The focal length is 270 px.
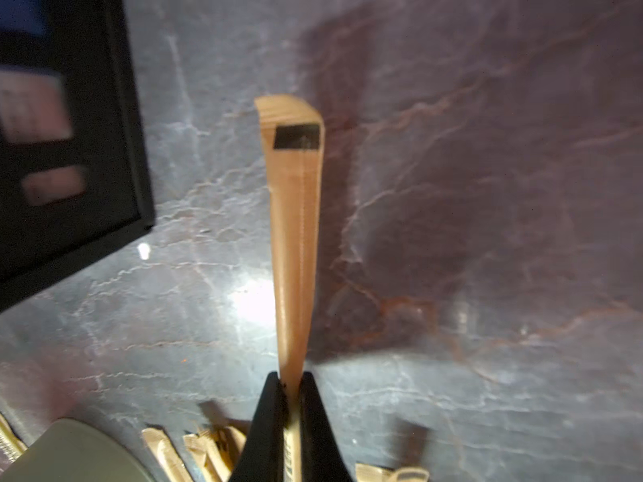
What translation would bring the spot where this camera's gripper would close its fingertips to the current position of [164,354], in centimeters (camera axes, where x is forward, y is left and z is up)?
(2.8, 6.6, -0.2)

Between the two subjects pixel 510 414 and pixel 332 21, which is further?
pixel 510 414

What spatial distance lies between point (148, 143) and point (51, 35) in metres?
0.031

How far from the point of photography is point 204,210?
0.286ft

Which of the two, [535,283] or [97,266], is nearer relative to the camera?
[535,283]

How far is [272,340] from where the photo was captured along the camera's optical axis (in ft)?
0.341

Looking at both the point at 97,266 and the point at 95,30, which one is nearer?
the point at 95,30

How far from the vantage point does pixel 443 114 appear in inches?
2.55

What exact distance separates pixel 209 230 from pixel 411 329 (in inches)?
2.86

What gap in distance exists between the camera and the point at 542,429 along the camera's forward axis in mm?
93

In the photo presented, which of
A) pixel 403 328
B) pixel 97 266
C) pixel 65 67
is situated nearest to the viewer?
pixel 65 67

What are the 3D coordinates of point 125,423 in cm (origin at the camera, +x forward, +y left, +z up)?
(15.9, 12.3, -10.7)

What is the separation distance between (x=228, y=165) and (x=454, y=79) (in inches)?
2.40

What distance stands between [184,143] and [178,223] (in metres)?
0.027

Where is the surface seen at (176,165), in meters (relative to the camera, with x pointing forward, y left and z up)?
(0.083, 0.047, 0.023)

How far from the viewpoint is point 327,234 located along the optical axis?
0.269ft

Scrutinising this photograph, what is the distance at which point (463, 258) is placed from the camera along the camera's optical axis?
77mm

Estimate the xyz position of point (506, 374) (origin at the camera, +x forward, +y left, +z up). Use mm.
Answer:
(88, -55, -37)

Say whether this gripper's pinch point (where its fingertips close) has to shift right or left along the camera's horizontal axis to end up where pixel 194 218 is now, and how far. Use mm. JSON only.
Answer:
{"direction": "left", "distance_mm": 34}

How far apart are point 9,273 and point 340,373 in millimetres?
99

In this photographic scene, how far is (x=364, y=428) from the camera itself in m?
0.111

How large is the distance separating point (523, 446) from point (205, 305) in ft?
0.391

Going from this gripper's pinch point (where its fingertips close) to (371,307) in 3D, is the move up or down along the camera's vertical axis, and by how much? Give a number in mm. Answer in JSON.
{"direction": "up", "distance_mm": 30}

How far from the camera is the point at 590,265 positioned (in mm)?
72

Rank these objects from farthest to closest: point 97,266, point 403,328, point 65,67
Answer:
1. point 97,266
2. point 403,328
3. point 65,67

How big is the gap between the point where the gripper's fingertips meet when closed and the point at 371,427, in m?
0.037

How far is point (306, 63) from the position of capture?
0.215ft
